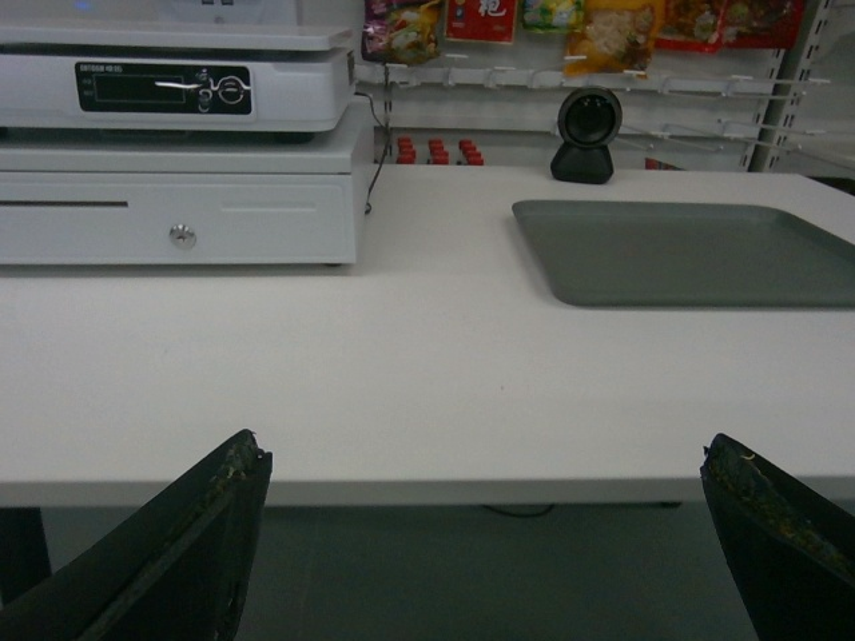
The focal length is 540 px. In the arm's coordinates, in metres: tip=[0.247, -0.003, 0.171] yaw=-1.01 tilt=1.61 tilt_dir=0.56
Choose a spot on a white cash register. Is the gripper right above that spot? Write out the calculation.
White cash register: at (181, 146)
Going straight down, the gripper lands: below the picture
Error right in the picture ≈ -0.216 m
Error up in the picture ≈ 0.385 m
Picture right, in the arm's axes = (cos(yaw), sin(yaw)) = (cos(-1.01), sin(-1.01)) = (0.532, -0.847)
Picture up, in the arm's axes = (-sin(yaw), cos(yaw)) = (0.847, 0.532)
Move = error right × picture right + error up × picture up = -0.216 × (0.532, -0.847) + 0.385 × (0.847, 0.532) = (0.211, 0.388) m
Target = tip + move = (0.247, -0.003) + (0.211, 0.388) = (0.458, 0.385) m
Distance to move = √(0.211² + 0.388²) = 0.442 m
Lined up (within 0.02 m)? 0.442 ≥ 0.02, so no
